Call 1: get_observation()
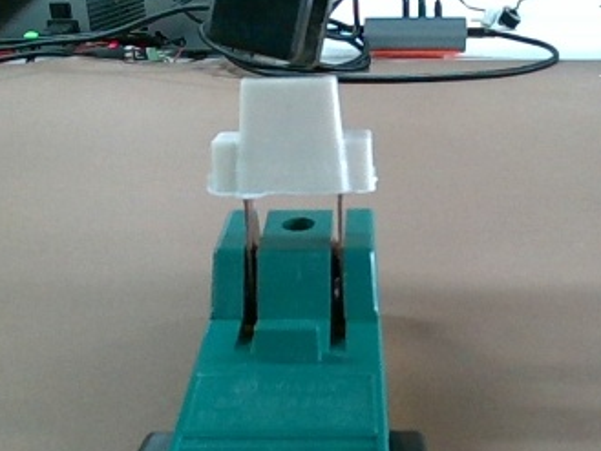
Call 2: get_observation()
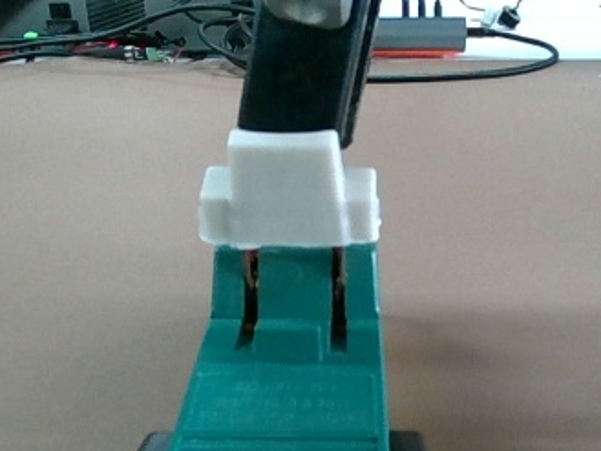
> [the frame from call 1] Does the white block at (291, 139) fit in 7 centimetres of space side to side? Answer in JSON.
{"estimate": true}
